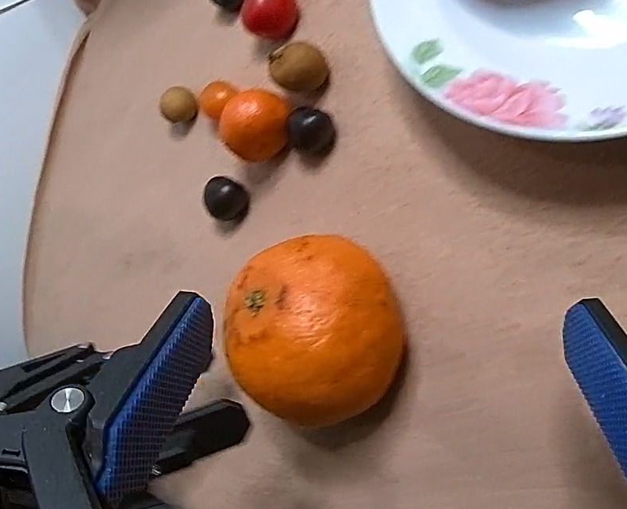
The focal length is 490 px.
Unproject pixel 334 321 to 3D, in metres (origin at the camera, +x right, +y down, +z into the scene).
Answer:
(0.007, 0.022, 0.160)

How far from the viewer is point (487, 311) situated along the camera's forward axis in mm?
170

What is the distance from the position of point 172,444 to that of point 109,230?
0.249m

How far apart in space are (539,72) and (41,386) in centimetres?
24.5

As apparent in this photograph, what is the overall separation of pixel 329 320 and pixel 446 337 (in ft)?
0.166

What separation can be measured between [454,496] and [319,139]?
0.166 metres

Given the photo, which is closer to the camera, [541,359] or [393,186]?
[541,359]

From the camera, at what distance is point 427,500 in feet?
0.581

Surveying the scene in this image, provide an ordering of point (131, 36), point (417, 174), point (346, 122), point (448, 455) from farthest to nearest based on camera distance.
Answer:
1. point (131, 36)
2. point (346, 122)
3. point (417, 174)
4. point (448, 455)

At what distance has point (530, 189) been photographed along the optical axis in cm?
16.3

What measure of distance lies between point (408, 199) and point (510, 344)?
7.2 centimetres

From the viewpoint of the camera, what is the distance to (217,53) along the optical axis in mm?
294

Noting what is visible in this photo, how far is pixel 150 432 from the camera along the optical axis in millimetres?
86

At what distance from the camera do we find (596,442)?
0.139 m

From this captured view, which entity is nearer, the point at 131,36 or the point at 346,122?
the point at 346,122

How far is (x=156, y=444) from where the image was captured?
0.287ft

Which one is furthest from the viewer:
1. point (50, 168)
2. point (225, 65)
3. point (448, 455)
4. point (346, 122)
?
point (50, 168)

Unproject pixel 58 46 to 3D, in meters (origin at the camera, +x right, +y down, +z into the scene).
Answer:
(-0.285, -0.207, 0.439)

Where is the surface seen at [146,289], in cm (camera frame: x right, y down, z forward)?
(-11.4, 2.7, 31.7)

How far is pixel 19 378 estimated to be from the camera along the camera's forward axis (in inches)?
7.90

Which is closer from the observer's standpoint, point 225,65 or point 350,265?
point 350,265

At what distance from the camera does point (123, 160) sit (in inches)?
13.98

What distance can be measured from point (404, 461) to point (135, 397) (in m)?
0.137
